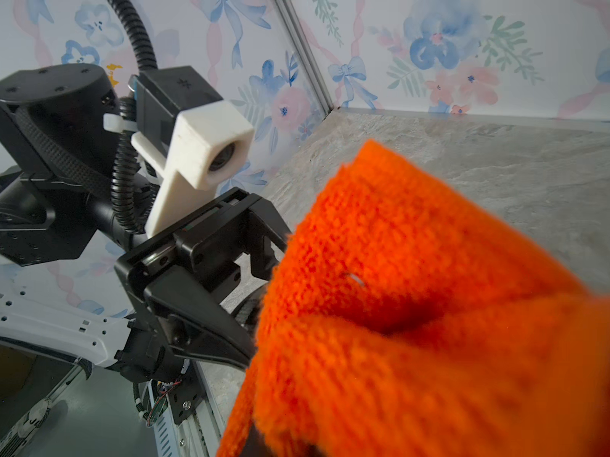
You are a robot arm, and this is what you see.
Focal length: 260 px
What's the as-the-crow-flies distance from the point at [495, 99] to the point at [169, 32]? (Unit: cm)
70.9cm or so.
How far is the point at [263, 26] located from the point at [488, 47]? (Unit: cm)
About 53.9cm.
Which is nearer to the camera, would you say: the point at [495, 99] or the point at [30, 156]?
The point at [30, 156] is in front.
Taking the point at [168, 17] as the closer one, how much farther is the point at [263, 26]? (Unit: cm)
That's about 12.5cm.
From the point at [168, 17], how far is the point at [244, 145]? (Unit: cm)
Straight line: 65.4cm.
i need the depth for the point at [488, 47]
(Unit: cm)
45.7cm from the camera.
Say the depth of the point at [169, 32]. (Unit: cm)
57.7cm or so.
